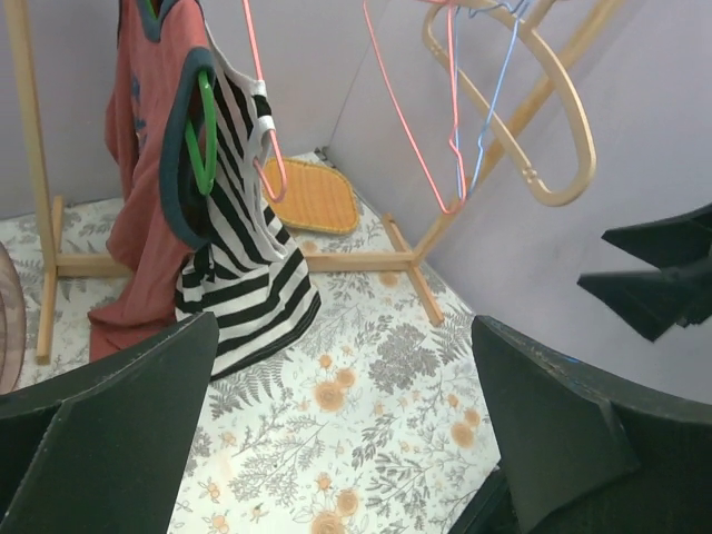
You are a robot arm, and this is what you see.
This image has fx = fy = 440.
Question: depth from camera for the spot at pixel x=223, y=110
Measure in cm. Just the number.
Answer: 37.0

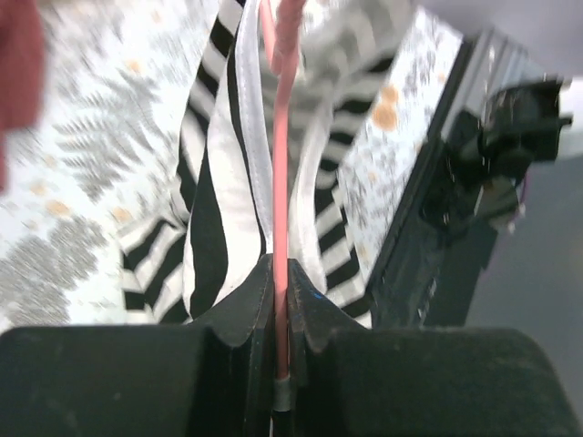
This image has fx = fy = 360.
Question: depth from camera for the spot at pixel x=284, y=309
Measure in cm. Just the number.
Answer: 10.9

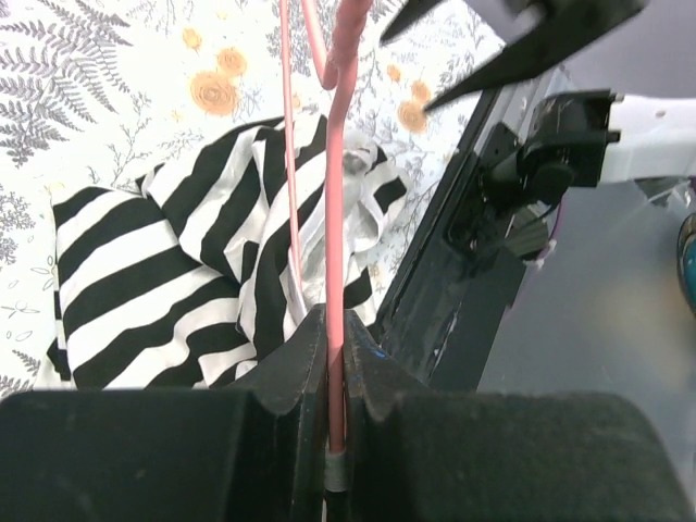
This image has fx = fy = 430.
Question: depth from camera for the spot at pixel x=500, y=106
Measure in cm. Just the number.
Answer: 55.9

